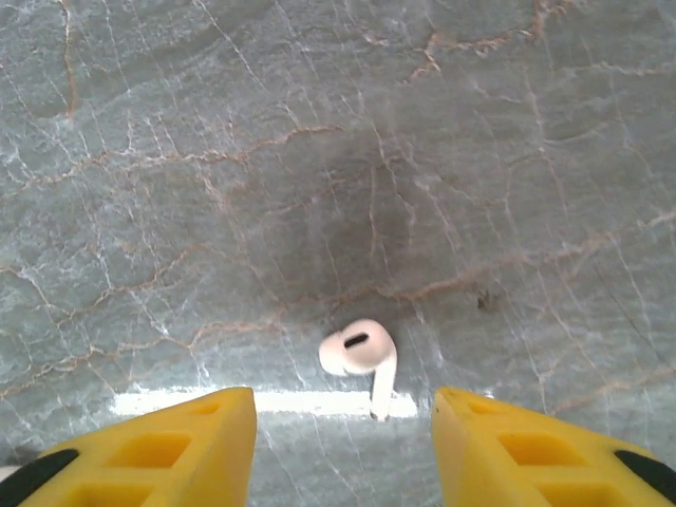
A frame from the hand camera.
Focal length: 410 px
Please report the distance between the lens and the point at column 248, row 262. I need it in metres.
About 0.129 metres

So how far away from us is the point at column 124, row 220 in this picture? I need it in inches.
About 5.1 inches

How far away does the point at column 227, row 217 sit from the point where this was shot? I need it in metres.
About 0.127 metres

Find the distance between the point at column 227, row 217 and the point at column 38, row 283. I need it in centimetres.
About 6.8 centimetres

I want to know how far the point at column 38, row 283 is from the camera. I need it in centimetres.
About 13.4 centimetres

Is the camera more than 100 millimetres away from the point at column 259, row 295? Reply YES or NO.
YES

